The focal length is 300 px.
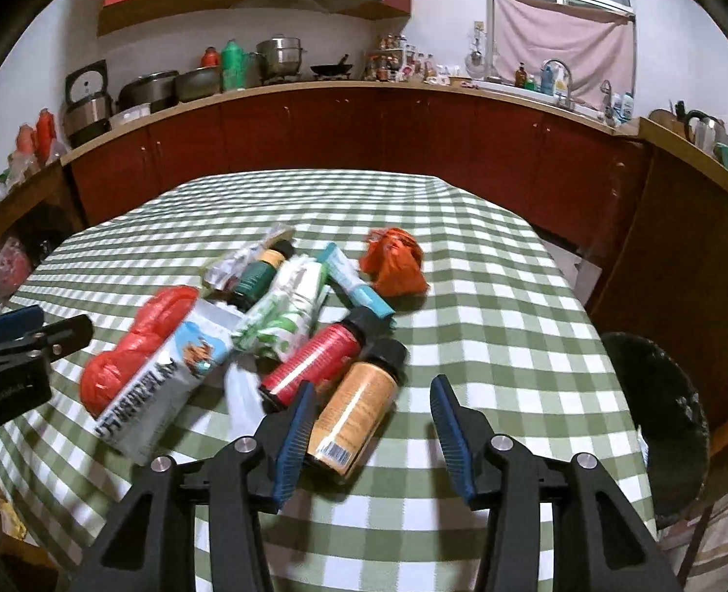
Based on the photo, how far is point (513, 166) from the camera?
140.4 centimetres

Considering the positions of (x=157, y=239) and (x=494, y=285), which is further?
(x=157, y=239)

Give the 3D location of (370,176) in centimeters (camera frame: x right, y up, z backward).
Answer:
(1.0, 19.7, -46.8)

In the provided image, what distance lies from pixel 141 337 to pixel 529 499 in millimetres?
179

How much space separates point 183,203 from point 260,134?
3.449ft

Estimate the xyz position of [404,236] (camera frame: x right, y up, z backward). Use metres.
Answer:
(0.026, 0.038, -0.185)

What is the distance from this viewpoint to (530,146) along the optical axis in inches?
50.17

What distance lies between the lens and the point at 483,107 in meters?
1.322

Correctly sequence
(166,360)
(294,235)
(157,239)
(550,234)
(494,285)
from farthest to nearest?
(550,234) → (157,239) → (294,235) → (494,285) → (166,360)

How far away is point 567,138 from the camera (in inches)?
43.50

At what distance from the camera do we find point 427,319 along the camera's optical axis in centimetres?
18.1

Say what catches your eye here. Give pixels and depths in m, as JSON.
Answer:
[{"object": "orange bottle", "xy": [356, 414], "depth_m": 0.118}]

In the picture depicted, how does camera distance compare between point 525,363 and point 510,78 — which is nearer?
point 525,363

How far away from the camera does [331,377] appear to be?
137 millimetres

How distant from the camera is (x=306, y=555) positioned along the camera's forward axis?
0.084 meters

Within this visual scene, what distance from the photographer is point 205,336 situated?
142 mm

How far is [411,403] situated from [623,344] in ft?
0.950

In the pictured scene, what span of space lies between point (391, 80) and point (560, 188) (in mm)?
1428
